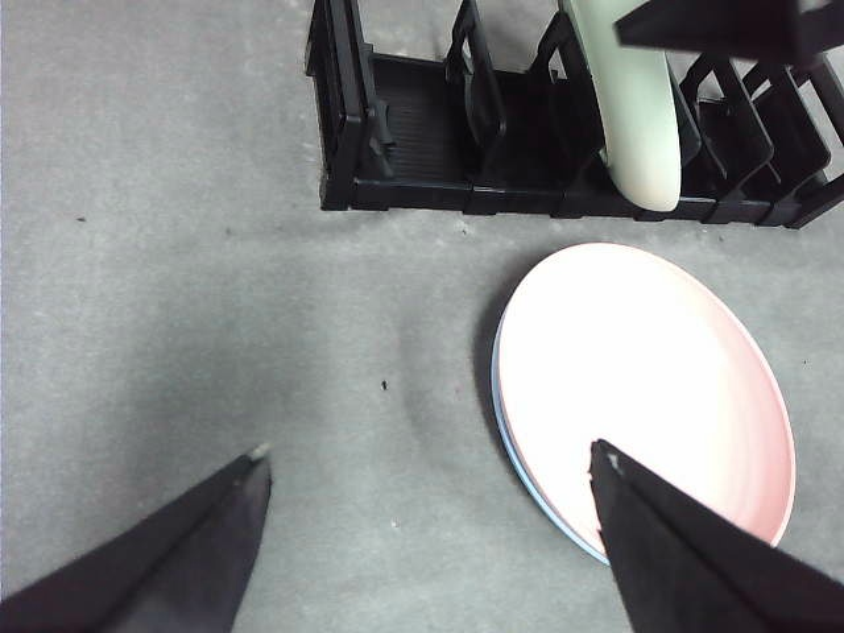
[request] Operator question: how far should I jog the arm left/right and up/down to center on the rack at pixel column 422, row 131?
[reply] left by 7 mm, up by 47 mm
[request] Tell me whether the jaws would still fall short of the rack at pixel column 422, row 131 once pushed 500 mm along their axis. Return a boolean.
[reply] false
